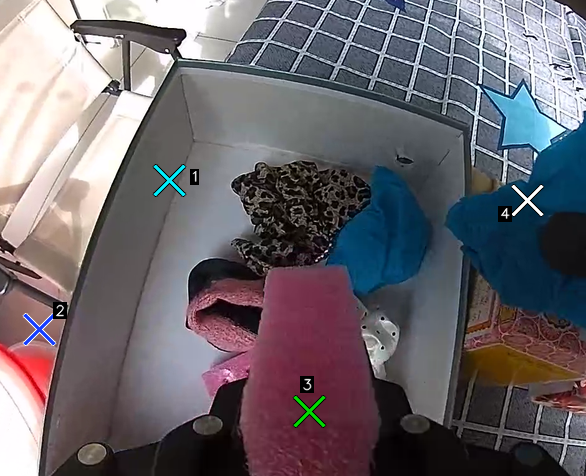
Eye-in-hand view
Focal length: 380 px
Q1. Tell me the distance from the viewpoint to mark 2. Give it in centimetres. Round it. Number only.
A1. 76

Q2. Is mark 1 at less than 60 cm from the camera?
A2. Yep

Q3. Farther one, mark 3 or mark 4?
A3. mark 4

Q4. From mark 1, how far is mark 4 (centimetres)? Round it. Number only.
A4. 25

